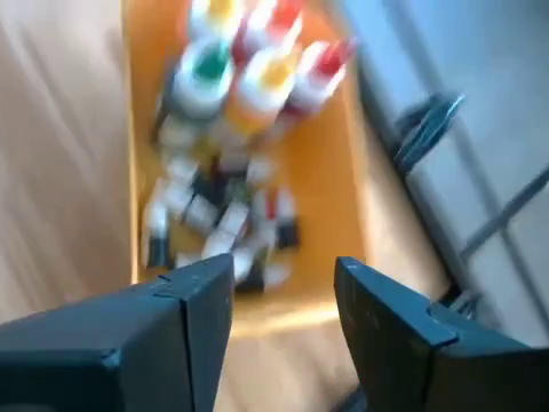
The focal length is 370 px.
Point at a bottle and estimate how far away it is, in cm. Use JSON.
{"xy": [203, 74], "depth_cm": 17.7}
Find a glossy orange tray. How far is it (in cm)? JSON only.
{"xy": [319, 153], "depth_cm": 26.1}
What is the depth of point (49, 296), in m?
0.224
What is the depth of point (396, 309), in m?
0.071
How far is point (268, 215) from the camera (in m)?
0.270
